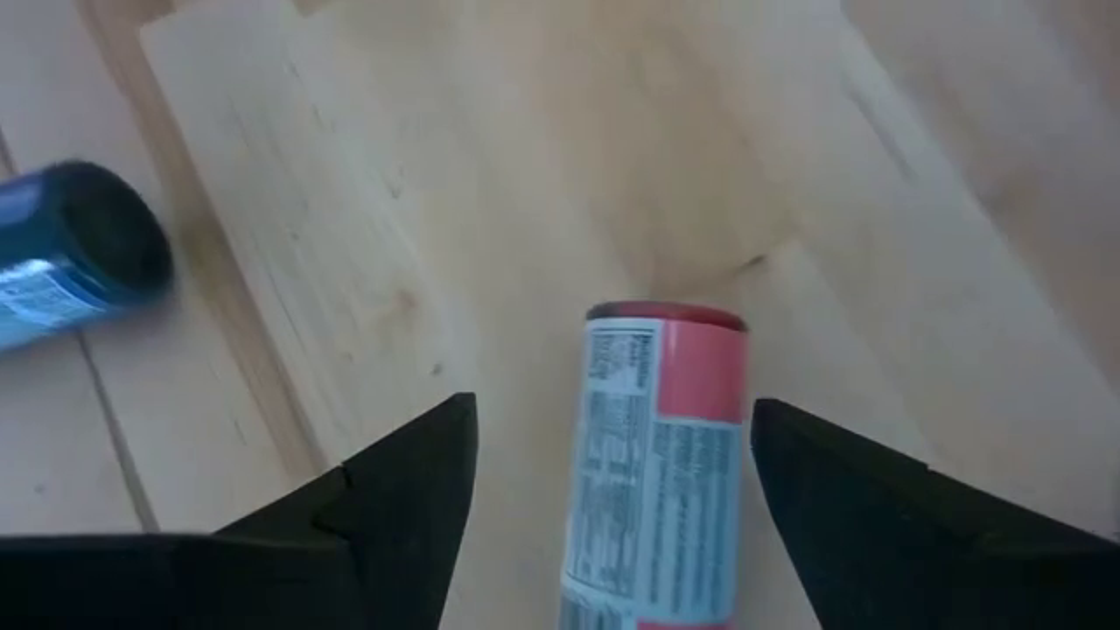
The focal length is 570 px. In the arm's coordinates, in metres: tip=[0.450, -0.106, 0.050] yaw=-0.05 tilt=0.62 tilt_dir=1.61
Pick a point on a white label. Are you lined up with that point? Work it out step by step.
White label: at (662, 459)
Spot straight below the gripper: (617, 418)
Offset right in the image ≈ 0.008 m
Offset up in the image ≈ -0.008 m
Image right, in the arm's axes = (cos(yaw), sin(yaw)) = (cos(-0.05), sin(-0.05)) = (0.999, -0.050)
Image up, in the arm's axes = (-sin(yaw), cos(yaw)) = (0.050, 0.999)
Move = offset right * image right + offset up * image up = 0.008 * (0.999, -0.050) + (-0.008) * (0.050, 0.999) = (0.008, -0.008) m
Target = tip + move = (0.450, -0.106) + (0.008, -0.008) = (0.458, -0.114) m
Distance to move = sqrt(0.008^2 + (-0.008)^2) = 0.011 m
Lined up (within 0.02 m)? 0.011 < 0.02, so yes
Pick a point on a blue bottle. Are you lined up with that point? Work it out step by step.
Blue bottle: at (70, 263)
Spot straight below the gripper: (617, 418)
Offset right in the image ≈ -0.114 m
Offset up in the image ≈ 0.031 m
Image right, in the arm's axes = (cos(yaw), sin(yaw)) = (cos(-0.05), sin(-0.05)) = (0.999, -0.050)
Image up, in the arm's axes = (-sin(yaw), cos(yaw)) = (0.050, 0.999)
Move = offset right * image right + offset up * image up = -0.114 * (0.999, -0.050) + 0.031 * (0.050, 0.999) = (-0.112, 0.037) m
Target = tip + move = (0.450, -0.106) + (-0.112, 0.037) = (0.338, -0.069) m
Distance to move = sqrt((-0.112)^2 + 0.037^2) = 0.118 m
Lined up (within 0.02 m)? 0.118 >= 0.02, so no
